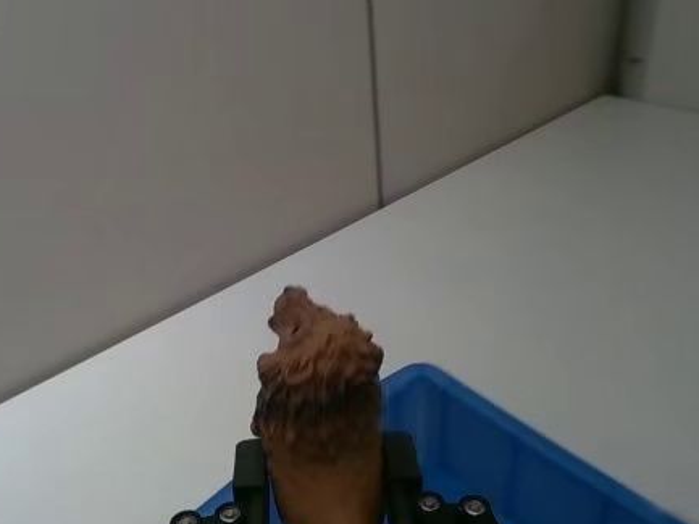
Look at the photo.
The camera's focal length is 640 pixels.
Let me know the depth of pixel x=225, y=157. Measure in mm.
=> 513 millimeters from the camera.
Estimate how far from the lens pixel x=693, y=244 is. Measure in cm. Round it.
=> About 58 centimeters.
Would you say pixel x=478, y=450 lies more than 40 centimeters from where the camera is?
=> no
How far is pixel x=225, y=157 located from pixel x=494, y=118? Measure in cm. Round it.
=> It's about 37 centimeters.
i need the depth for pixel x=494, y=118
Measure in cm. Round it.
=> It's 75 centimeters away.
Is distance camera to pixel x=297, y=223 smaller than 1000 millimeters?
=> yes
